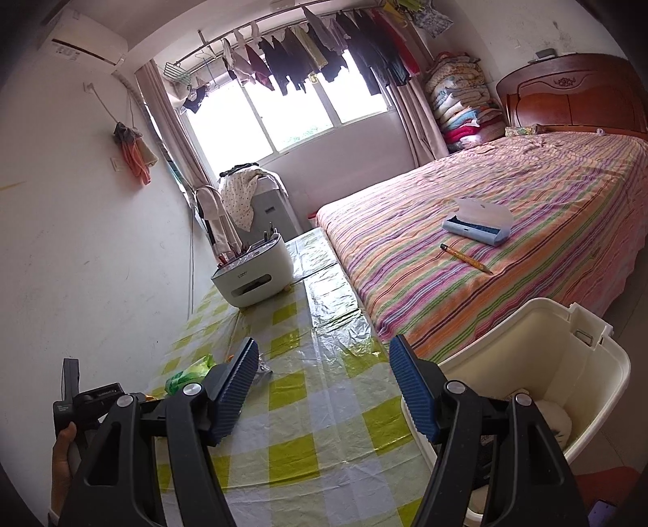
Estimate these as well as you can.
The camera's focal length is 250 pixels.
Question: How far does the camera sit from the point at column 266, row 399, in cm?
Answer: 30.4 centimeters

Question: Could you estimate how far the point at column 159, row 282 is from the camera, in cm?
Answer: 97.7 centimeters

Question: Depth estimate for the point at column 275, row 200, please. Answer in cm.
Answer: 212.3 centimeters

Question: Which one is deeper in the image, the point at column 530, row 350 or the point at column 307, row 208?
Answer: the point at column 307, row 208

